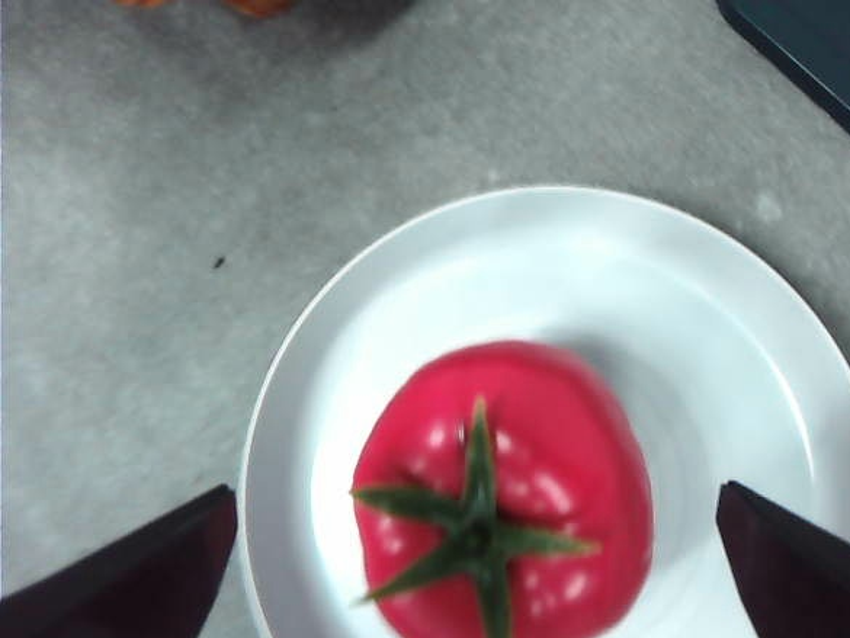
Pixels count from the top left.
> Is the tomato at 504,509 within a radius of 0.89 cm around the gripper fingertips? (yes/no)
No.
